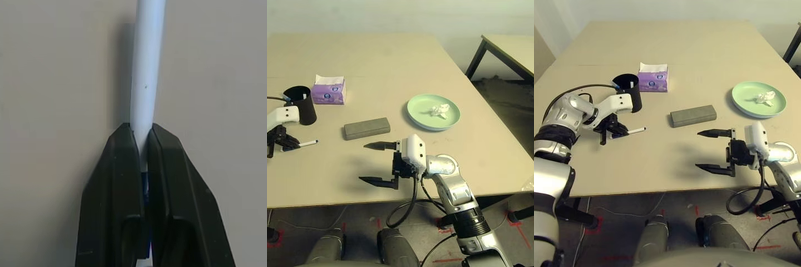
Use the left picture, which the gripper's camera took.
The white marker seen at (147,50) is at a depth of 11.4cm.
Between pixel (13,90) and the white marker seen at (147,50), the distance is 6.3cm.
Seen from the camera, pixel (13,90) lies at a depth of 13.8cm.
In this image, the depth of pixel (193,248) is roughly 8.0cm.
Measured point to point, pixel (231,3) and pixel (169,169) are 8.3cm apart.
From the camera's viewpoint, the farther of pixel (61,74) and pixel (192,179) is pixel (61,74).
